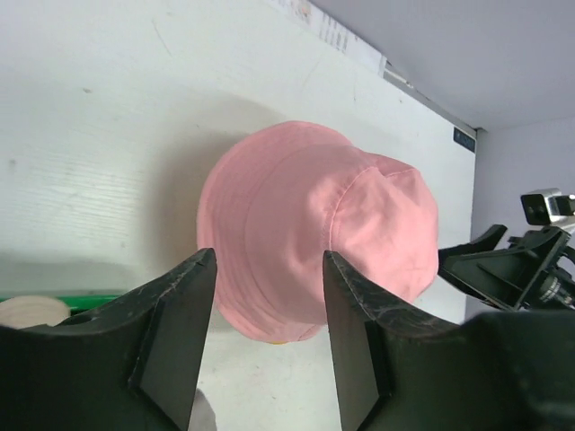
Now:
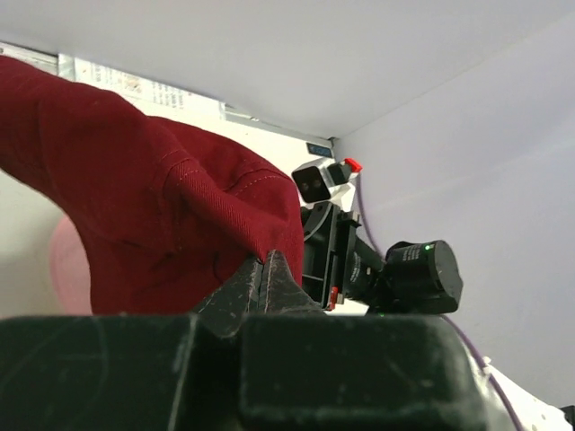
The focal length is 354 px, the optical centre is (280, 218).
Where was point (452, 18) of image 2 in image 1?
out of view
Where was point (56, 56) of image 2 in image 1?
out of view
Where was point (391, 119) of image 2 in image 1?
[567, 127]
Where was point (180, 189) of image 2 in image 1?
moved
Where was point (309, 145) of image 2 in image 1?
[456, 130]
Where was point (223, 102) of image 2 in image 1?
[385, 57]
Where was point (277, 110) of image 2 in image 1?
[438, 82]
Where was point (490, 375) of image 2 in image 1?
out of view
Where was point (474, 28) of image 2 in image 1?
out of view
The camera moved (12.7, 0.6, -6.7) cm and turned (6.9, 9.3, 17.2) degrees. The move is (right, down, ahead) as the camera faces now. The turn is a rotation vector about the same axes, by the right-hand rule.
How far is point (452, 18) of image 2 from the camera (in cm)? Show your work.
Match in image 1: out of view, so can't triangulate
Depth by eye ≈ 64.6 cm
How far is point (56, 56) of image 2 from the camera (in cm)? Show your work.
Match in image 1: out of view, so can't triangulate
Depth by eye ≈ 55.3 cm
